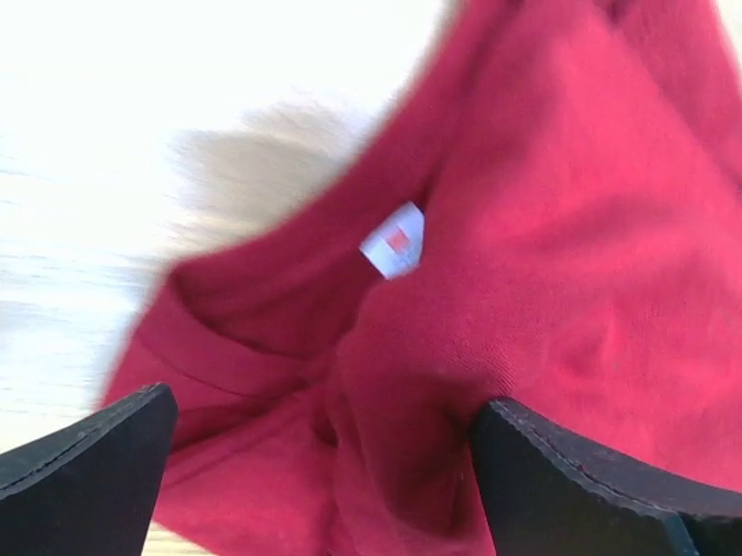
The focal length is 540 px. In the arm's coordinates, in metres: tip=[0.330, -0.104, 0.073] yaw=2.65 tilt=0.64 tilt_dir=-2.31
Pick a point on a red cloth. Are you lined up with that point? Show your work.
Red cloth: at (573, 147)
Going straight down, the gripper lands at: (298, 340)
Error right in the image ≈ 0.089 m
Error up in the image ≈ 0.068 m
Image right, in the arm's axes = (cos(yaw), sin(yaw)) = (cos(2.65), sin(2.65)) = (-0.882, 0.472)
Image up, in the arm's axes = (-sin(yaw), cos(yaw)) = (-0.472, -0.882)
Move = error right × image right + error up × image up = 0.089 × (-0.882, 0.472) + 0.068 × (-0.472, -0.882) = (-0.111, -0.018) m
Target = tip + move = (0.330, -0.104) + (-0.111, -0.018) = (0.219, -0.122) m
Distance to move = √((-0.111)² + (-0.018)²) = 0.112 m
Lined up (within 0.02 m)? 0.112 ≥ 0.02, so no
